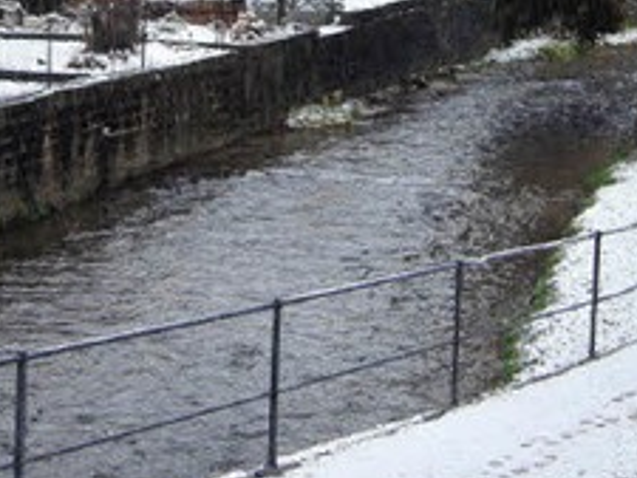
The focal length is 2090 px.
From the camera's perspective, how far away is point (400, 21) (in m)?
42.7

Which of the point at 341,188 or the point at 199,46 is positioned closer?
the point at 341,188

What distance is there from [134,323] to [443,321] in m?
2.81

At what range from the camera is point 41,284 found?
21.6 m

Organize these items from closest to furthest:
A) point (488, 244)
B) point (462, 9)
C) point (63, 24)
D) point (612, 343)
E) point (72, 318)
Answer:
point (612, 343), point (72, 318), point (488, 244), point (63, 24), point (462, 9)

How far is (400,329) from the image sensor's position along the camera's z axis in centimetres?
1871

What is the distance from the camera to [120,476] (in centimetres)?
1416

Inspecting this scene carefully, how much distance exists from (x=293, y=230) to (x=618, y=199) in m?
4.27

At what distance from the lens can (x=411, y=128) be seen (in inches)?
1363

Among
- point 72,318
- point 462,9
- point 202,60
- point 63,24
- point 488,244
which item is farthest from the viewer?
point 462,9

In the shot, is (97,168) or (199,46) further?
(199,46)

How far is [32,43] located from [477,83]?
10.9 metres

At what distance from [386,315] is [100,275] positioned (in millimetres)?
3982

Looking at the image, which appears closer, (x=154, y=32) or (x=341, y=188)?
(x=341, y=188)

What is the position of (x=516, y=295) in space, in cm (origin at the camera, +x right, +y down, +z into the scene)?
(192, 55, 2019)

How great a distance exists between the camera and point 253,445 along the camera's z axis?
1481 cm

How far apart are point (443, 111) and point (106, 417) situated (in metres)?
22.2

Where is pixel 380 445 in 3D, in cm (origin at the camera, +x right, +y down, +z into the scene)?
(34, 113, 1144)

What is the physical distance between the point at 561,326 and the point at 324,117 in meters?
18.6

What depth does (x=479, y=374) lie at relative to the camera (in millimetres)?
16844

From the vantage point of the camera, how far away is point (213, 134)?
32404 millimetres

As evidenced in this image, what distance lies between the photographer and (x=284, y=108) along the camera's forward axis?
117 feet

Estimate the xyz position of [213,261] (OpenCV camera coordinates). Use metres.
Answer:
(-1.12, 0.24, 22.45)
